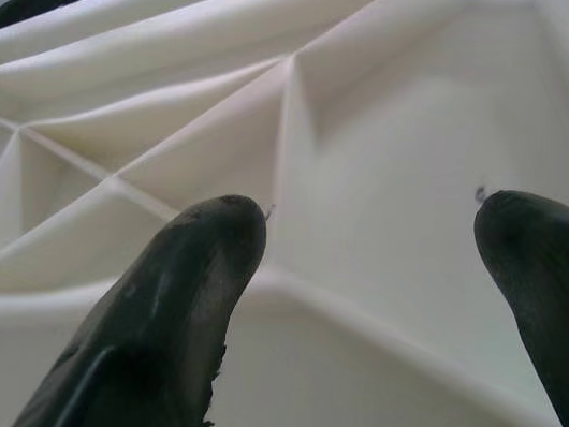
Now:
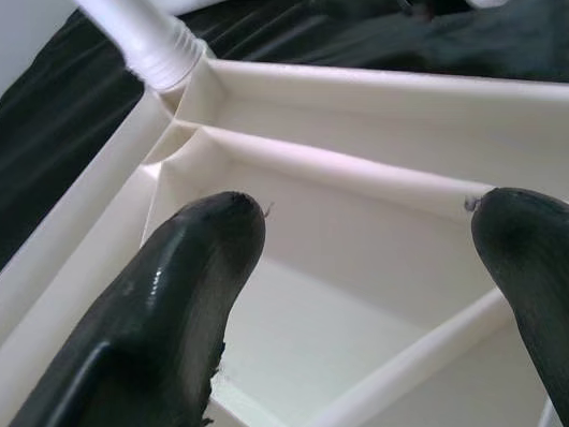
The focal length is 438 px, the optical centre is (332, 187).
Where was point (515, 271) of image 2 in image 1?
on the gripper
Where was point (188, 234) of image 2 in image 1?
on the gripper
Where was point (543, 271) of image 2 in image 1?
on the gripper
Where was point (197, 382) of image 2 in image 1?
on the gripper
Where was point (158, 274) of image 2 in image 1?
on the gripper
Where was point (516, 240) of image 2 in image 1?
on the gripper
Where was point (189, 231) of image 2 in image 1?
on the gripper
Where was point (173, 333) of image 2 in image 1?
on the gripper
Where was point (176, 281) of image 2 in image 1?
on the gripper
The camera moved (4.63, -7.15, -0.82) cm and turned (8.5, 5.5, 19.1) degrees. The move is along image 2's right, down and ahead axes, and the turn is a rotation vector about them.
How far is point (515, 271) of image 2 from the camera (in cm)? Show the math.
Match in image 1: it moves with the camera, so can't triangulate
Estimated depth ≈ 8.5 cm
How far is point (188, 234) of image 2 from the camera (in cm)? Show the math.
Match in image 1: it moves with the camera, so can't triangulate
Estimated depth ≈ 7.2 cm
